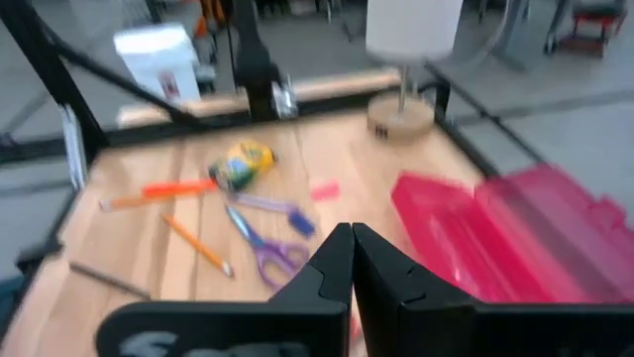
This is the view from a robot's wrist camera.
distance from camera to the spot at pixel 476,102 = 235 cm
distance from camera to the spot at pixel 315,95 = 79 cm
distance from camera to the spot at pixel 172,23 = 251 cm
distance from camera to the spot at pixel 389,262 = 7 cm
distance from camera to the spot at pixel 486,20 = 378 cm
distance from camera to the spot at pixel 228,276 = 44 cm
